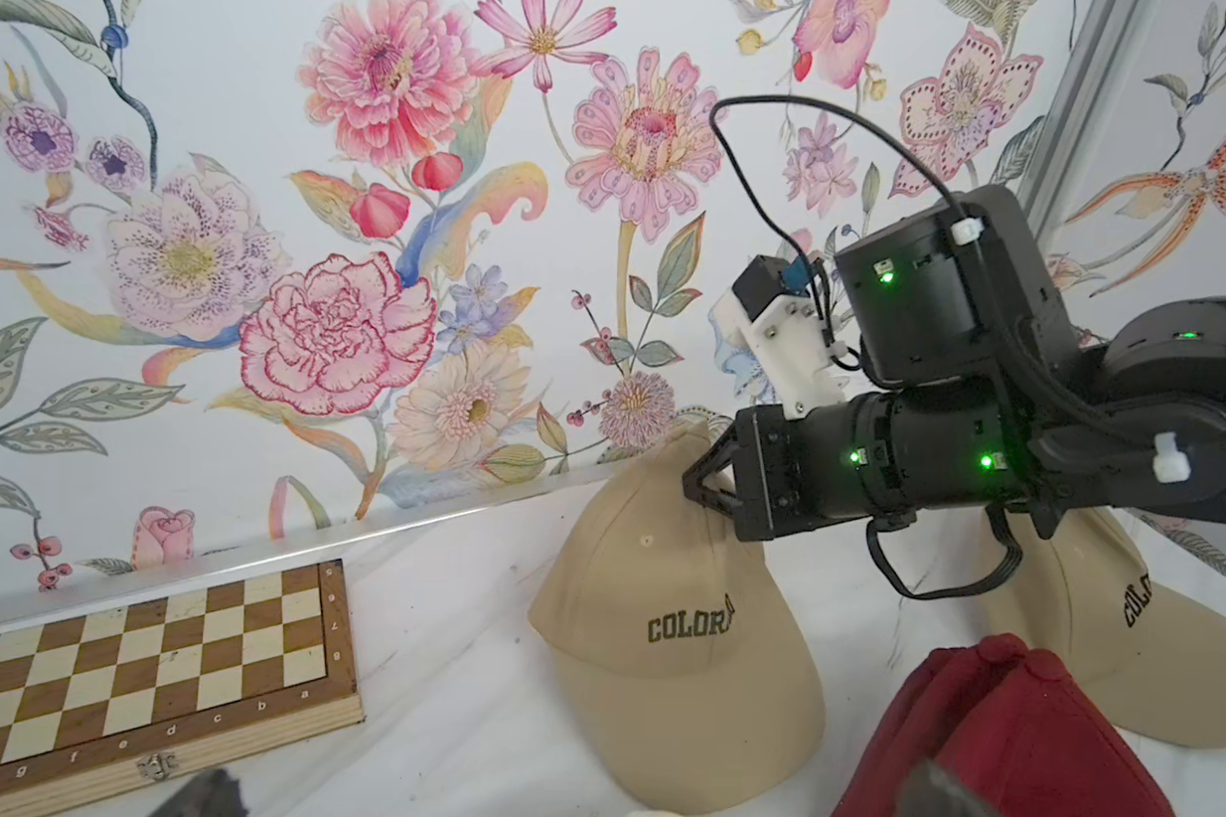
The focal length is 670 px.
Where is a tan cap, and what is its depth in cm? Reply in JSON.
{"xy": [660, 614], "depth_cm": 42.7}
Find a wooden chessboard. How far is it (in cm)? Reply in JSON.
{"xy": [103, 702], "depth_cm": 41.2}
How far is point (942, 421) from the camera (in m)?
0.292
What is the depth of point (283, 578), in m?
0.496
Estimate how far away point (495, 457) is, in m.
0.653
